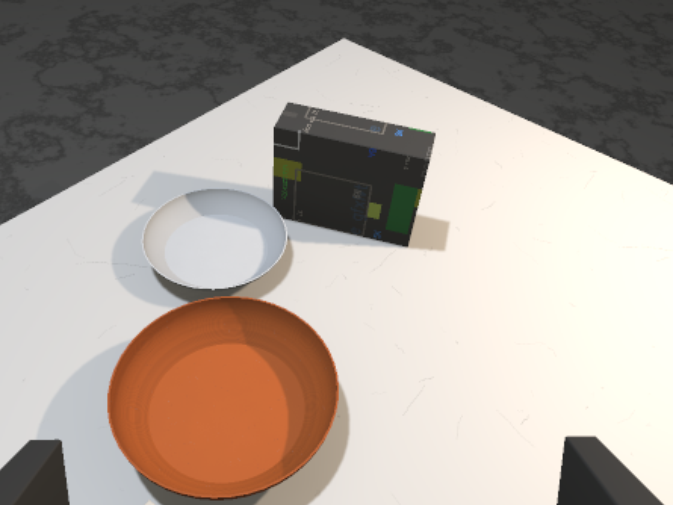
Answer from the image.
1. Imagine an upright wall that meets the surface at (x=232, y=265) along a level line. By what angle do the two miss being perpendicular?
0 deg
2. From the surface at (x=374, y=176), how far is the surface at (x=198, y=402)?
20.2cm
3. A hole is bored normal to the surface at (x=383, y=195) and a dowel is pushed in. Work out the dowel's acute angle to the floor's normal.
90 deg
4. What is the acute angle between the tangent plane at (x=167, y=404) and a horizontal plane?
0 deg
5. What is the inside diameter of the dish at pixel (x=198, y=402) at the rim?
13.0cm
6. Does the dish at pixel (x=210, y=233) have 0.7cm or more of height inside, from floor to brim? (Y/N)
Y
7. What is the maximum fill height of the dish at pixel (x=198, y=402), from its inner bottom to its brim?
2.7cm
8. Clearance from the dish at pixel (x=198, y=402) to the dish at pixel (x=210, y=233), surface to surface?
2.1cm
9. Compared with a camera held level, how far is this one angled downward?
46 deg
